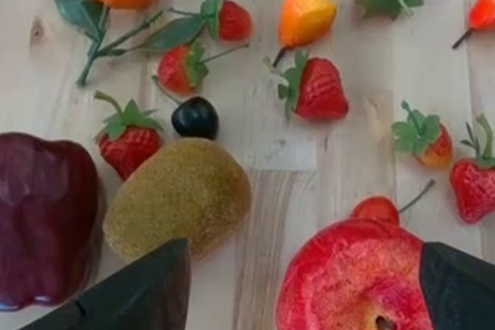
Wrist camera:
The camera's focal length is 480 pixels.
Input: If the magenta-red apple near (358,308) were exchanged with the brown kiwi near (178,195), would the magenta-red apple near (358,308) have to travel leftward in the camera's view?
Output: Yes.
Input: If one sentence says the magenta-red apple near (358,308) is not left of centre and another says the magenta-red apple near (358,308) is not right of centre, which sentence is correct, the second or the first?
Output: The first.
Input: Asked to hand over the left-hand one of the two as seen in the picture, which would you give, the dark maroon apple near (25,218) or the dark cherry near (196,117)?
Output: The dark maroon apple.
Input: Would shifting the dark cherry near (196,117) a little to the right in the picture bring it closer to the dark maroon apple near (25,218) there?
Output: No.
